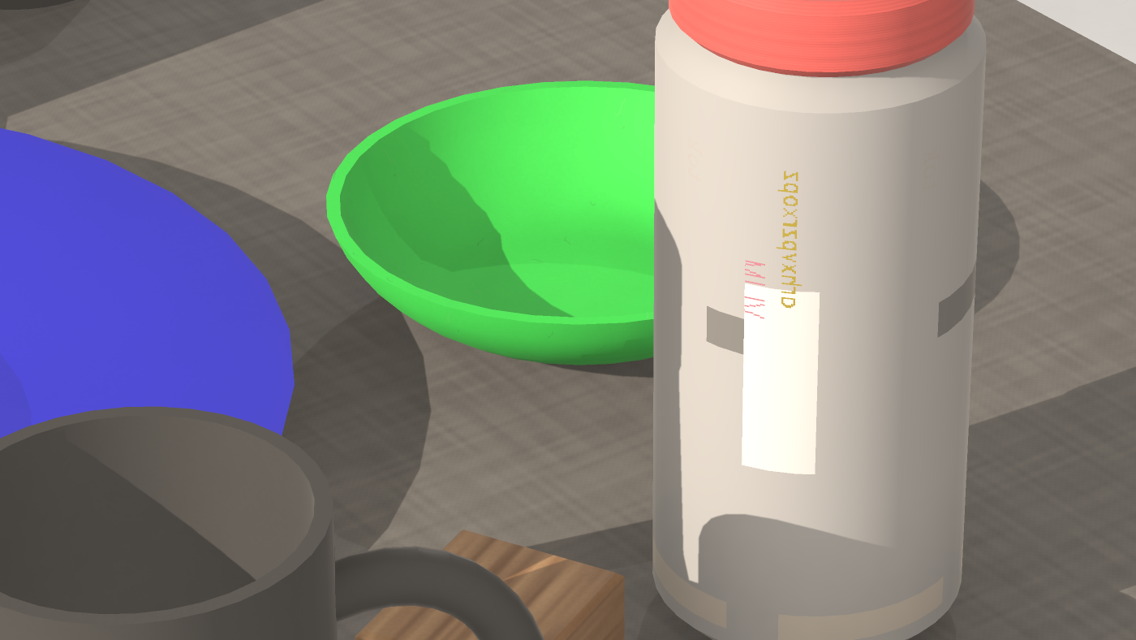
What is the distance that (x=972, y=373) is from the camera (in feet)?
3.098

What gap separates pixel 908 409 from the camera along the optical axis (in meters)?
0.818

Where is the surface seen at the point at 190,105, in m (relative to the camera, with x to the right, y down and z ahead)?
(-0.091, -0.052, 1.056)

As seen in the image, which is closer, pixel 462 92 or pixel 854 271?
pixel 854 271

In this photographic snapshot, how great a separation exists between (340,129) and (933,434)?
10.23 inches

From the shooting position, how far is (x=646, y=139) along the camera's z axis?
1004 millimetres

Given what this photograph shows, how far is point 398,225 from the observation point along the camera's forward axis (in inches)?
38.54

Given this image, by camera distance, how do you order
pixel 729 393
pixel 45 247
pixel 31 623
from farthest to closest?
pixel 45 247, pixel 729 393, pixel 31 623

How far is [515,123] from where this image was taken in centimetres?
100.4

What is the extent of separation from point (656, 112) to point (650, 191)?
0.618 feet

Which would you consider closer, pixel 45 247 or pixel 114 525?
pixel 114 525

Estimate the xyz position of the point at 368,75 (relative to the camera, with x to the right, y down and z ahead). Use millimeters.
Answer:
(-49, -60, 1070)

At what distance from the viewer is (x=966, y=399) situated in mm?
836

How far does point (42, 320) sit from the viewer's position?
95.1 cm

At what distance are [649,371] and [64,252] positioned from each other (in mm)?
134

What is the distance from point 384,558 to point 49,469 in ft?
0.203

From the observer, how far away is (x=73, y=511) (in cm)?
75.3
